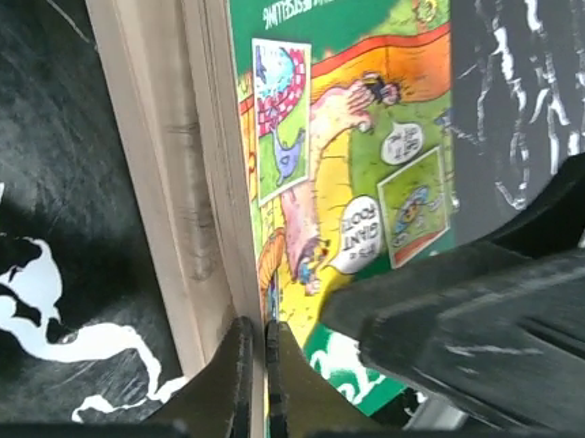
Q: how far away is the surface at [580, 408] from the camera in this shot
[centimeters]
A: around 11.5 cm
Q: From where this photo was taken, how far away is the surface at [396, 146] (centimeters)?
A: around 19.1 cm
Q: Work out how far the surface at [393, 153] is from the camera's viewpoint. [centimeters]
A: around 19.1 cm
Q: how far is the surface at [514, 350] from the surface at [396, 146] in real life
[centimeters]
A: around 9.3 cm
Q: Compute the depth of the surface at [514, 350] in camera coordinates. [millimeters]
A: around 116 mm
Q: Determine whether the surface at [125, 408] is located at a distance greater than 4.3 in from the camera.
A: yep
